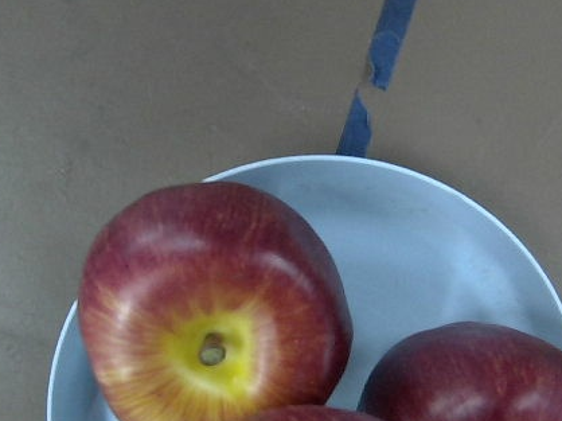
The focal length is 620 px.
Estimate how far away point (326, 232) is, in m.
0.215
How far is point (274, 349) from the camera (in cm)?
15.8
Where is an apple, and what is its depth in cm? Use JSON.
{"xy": [214, 314], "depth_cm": 15.6}
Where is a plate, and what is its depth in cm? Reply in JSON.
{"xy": [425, 260], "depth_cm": 21.7}
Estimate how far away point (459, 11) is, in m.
0.209
